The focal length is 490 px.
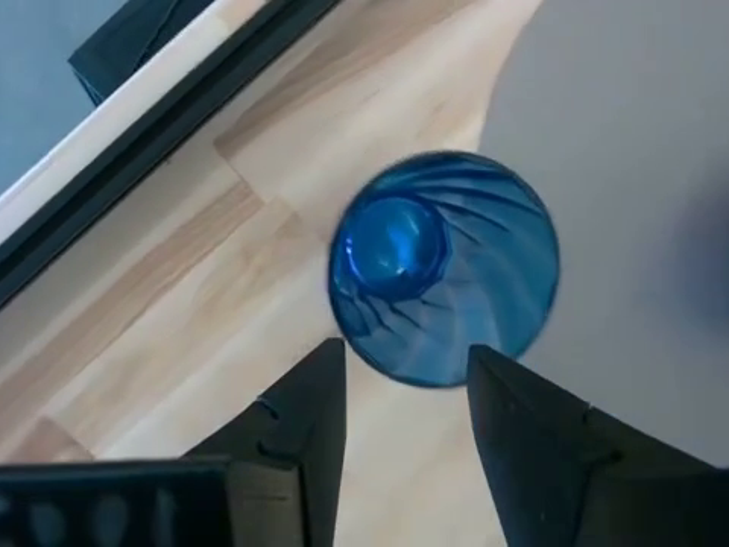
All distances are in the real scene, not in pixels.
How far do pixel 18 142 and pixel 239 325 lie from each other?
0.158 metres

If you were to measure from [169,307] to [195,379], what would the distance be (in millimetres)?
45

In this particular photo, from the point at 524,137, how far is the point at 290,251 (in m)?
0.154

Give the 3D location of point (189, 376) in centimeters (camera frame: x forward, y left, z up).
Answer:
(28.8, 10.3, -6.0)

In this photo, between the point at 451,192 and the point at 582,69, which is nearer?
the point at 451,192

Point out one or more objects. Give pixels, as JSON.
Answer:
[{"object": "blue ribbed cup", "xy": [448, 266]}]

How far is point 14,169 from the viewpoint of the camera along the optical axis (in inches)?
10.82

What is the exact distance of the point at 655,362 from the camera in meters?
0.326

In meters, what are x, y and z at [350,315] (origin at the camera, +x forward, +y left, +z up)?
(0.180, 0.005, -0.015)

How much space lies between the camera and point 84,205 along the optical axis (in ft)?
0.820

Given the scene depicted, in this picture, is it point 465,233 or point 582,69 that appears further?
point 582,69

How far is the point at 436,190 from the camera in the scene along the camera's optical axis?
0.180m

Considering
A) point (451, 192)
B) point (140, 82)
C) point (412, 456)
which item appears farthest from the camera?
point (412, 456)

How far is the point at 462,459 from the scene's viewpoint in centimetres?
32.0

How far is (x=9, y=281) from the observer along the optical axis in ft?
0.837

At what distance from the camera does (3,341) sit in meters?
0.272

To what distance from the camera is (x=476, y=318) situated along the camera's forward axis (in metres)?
0.190

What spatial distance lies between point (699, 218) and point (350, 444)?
0.267 meters
